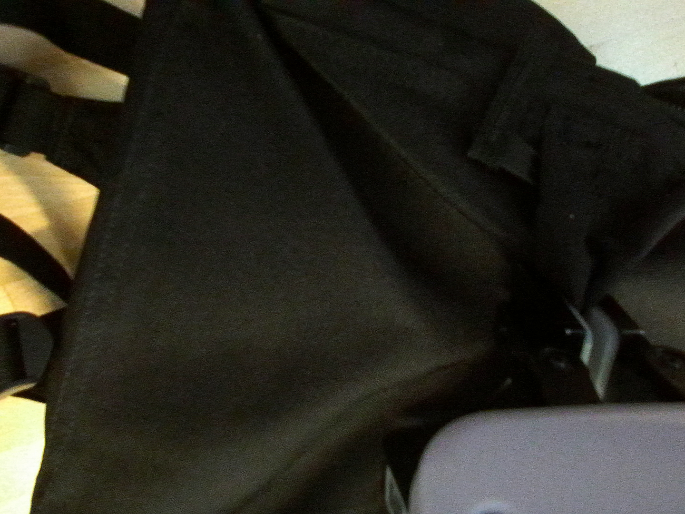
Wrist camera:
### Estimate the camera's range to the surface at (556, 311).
roughly 12.6 cm

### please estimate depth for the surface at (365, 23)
roughly 19.1 cm

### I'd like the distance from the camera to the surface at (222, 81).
roughly 19.6 cm

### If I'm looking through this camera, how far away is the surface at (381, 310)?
roughly 19.3 cm

